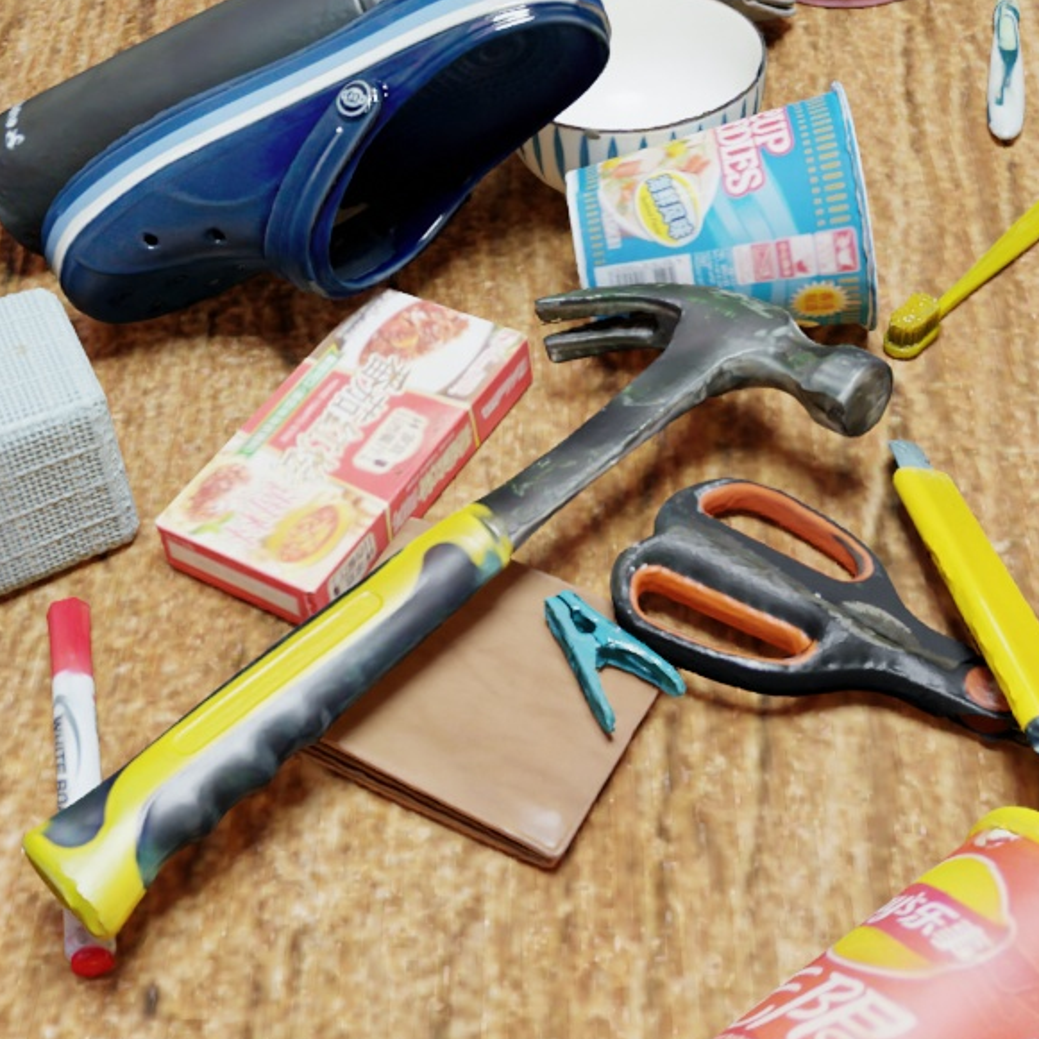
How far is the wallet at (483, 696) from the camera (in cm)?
55.4
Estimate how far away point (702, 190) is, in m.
0.600
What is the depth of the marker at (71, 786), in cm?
55.1
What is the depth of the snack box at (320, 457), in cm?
63.6
